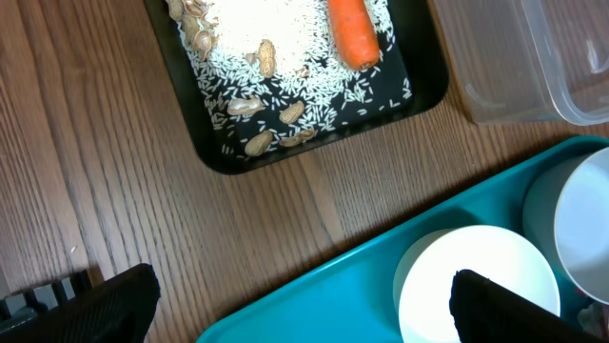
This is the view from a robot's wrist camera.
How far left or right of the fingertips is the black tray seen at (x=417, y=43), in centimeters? 8.7 centimeters to the right
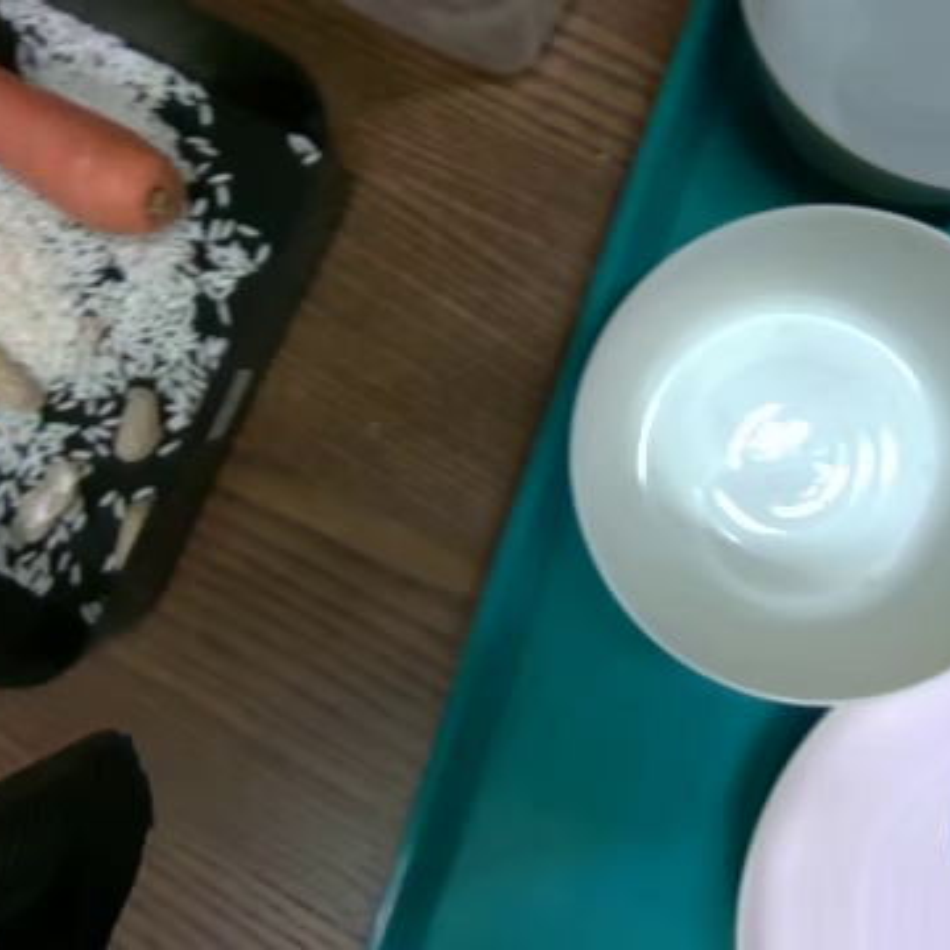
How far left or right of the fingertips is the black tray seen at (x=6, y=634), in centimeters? 16.1 centimeters to the left
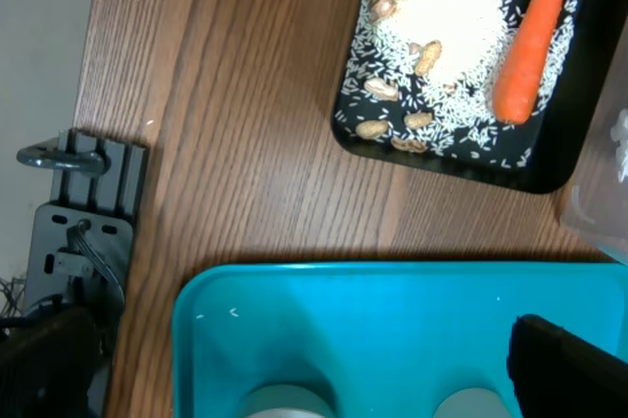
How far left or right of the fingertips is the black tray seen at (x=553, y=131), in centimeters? 19.5 centimeters to the right
